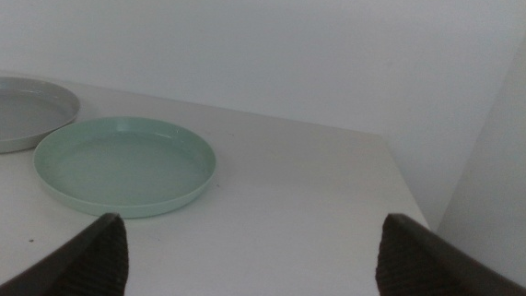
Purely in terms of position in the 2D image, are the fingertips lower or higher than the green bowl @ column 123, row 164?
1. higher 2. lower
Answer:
2. lower
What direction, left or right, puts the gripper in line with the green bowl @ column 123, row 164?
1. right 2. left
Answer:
2. left
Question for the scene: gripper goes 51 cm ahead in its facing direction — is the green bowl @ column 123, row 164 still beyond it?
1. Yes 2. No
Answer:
2. No
